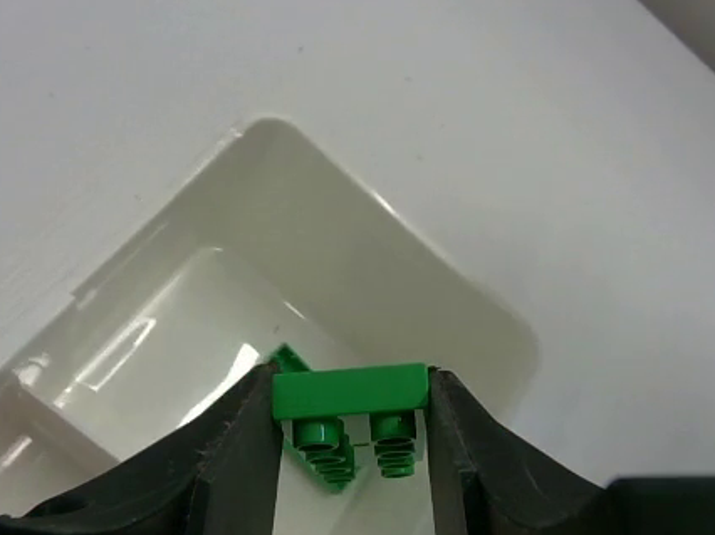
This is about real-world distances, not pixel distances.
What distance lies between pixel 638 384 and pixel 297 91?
0.265 m

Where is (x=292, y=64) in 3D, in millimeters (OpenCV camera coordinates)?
(-36, -113, 374)

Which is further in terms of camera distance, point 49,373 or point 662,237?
point 662,237

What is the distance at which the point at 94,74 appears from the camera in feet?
1.062

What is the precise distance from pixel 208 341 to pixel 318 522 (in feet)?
0.304

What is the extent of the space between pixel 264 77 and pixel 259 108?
0.067ft

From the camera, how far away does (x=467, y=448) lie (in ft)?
0.308

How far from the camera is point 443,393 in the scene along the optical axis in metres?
0.124

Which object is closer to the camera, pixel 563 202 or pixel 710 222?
pixel 563 202

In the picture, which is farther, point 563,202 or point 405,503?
point 563,202

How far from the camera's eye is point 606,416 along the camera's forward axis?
372 millimetres

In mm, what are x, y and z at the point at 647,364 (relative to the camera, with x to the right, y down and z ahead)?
(181, 61, 400)

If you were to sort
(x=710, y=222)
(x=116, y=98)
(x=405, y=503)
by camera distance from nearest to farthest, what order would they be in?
(x=405, y=503) < (x=116, y=98) < (x=710, y=222)

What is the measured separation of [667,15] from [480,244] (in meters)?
0.359

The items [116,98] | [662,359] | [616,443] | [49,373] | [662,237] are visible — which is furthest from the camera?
[662,237]

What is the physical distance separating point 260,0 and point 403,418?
1.032 ft

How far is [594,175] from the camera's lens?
0.445 metres

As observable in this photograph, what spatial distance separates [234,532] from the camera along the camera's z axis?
9.6cm

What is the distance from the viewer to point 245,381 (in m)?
0.136

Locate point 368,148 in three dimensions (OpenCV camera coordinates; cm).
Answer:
(0.7, -6.7, 37.4)

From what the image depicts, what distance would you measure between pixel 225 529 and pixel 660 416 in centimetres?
36.4

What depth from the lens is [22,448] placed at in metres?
0.248

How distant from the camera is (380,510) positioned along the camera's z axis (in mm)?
295
